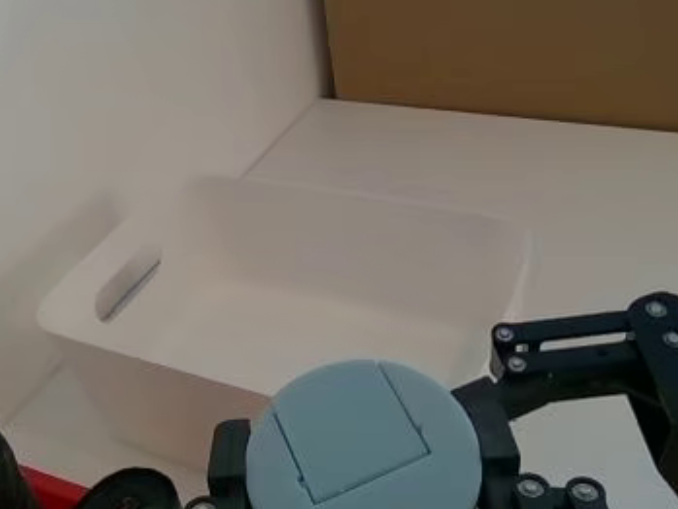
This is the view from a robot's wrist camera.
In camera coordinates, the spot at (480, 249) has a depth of 55.7 cm.
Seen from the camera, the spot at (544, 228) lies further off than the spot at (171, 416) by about 20.2 cm.
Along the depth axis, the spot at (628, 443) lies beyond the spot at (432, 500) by 34.9 cm.
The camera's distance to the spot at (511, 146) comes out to 80.7 cm.
